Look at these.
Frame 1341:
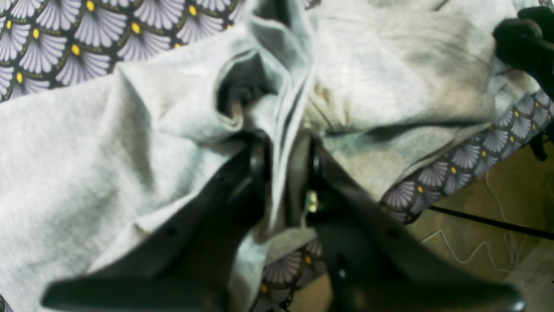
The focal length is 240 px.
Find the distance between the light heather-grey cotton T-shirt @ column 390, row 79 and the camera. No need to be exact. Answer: approximately 15 cm
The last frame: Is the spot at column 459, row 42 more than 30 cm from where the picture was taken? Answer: no
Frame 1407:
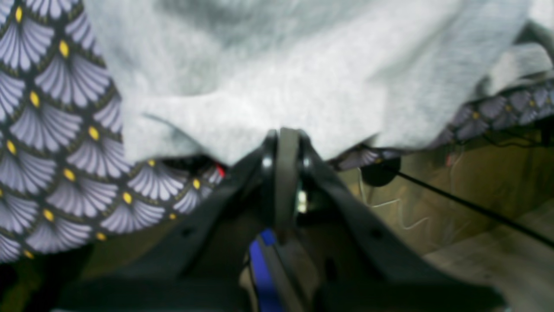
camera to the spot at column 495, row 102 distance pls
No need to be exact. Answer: approximately 19 cm
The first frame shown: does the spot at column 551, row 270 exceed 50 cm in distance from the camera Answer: yes
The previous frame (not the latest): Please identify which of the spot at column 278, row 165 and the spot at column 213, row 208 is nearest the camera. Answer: the spot at column 213, row 208
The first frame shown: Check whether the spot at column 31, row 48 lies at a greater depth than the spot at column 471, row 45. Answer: no
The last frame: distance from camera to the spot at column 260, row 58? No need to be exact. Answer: approximately 12 cm
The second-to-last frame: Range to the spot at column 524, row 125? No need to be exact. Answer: approximately 22 cm
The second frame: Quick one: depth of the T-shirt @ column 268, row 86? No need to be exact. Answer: approximately 13 cm
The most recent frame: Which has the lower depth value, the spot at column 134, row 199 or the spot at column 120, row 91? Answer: the spot at column 120, row 91
